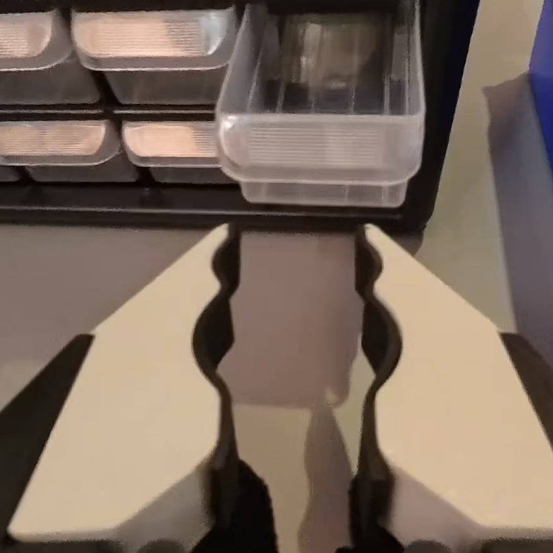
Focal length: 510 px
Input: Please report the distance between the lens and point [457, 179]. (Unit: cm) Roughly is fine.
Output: About 26 cm.
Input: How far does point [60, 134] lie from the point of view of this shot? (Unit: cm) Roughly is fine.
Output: Point [60, 134] sits about 22 cm away.
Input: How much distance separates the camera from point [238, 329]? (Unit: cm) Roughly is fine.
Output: 22 cm.
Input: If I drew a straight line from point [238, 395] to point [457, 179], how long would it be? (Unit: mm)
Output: Close to 153 mm.
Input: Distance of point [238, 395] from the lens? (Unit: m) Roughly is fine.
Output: About 0.21 m.
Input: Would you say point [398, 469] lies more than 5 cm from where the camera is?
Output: yes
